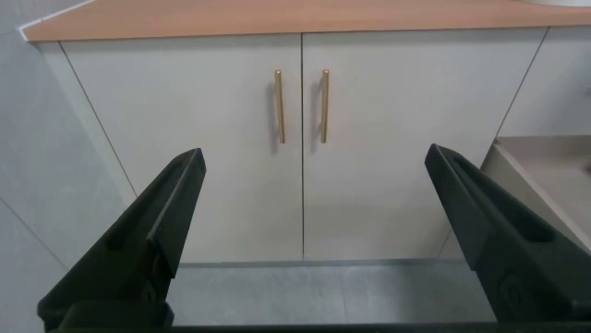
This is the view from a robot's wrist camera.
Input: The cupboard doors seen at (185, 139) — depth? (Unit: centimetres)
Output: 57 centimetres
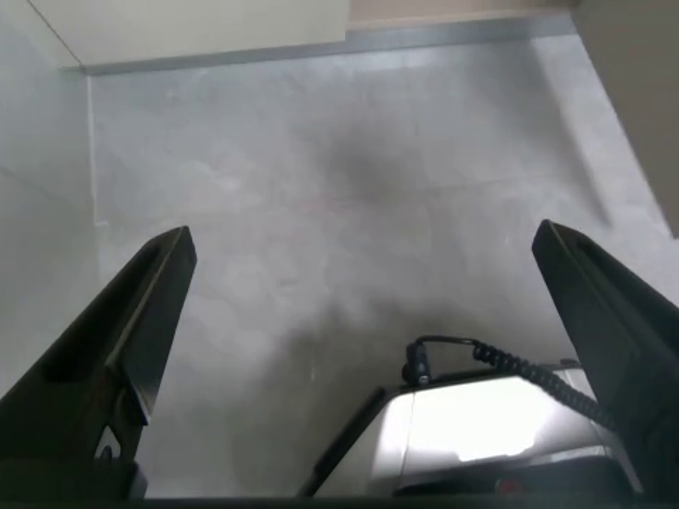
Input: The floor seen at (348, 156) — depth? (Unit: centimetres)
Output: 77 centimetres
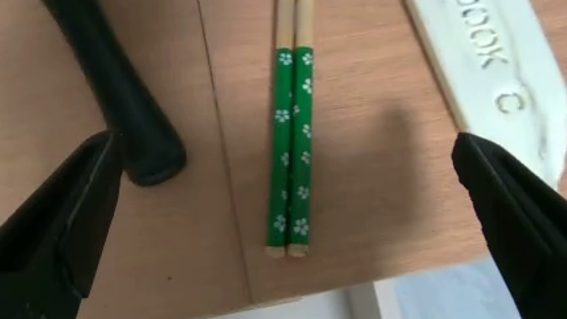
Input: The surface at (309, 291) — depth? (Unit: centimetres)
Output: 15 centimetres
